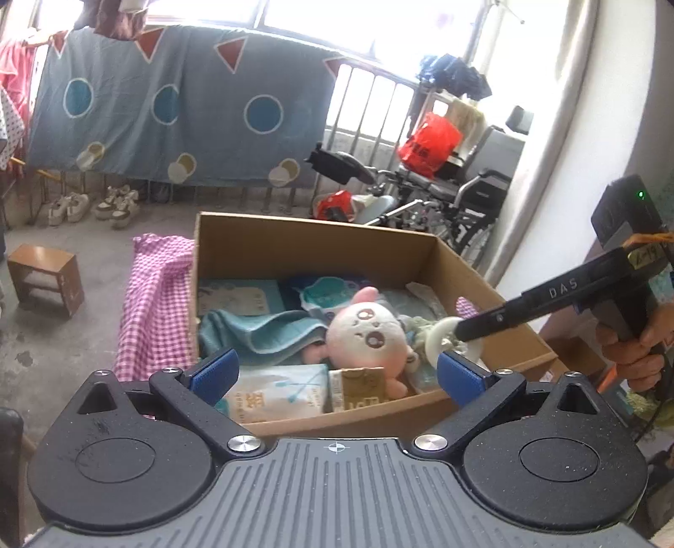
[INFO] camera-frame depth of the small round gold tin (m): Not visible
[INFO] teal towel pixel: column 257, row 333
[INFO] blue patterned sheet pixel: column 169, row 106
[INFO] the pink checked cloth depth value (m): 0.339
